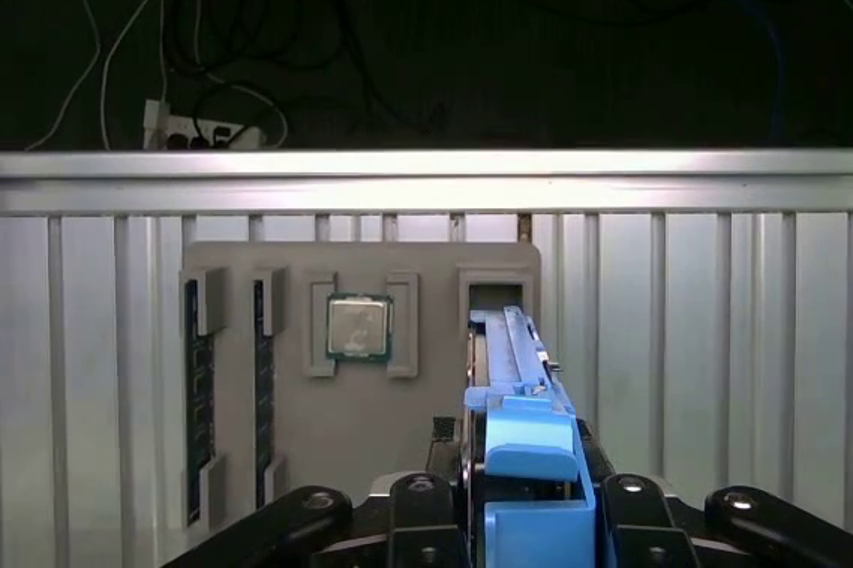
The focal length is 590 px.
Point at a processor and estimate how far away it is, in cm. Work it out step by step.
Location: (362, 328)
Opposite edges: (358, 359), (360, 293)
Apparent size = sqrt((360 - 358)^2 + (359 - 293)^2) = 66 px
Physical size: about 3.7 cm
Distance from the camera = focal length * physical size / apparent size = 590 * 3.7 / 66 = 33.1 cm
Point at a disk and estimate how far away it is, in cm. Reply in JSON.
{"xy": [510, 360], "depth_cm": 18.5}
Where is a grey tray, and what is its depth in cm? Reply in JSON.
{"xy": [436, 261], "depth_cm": 34.4}
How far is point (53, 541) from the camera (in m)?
0.354
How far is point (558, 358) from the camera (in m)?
0.355
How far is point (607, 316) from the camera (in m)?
0.355
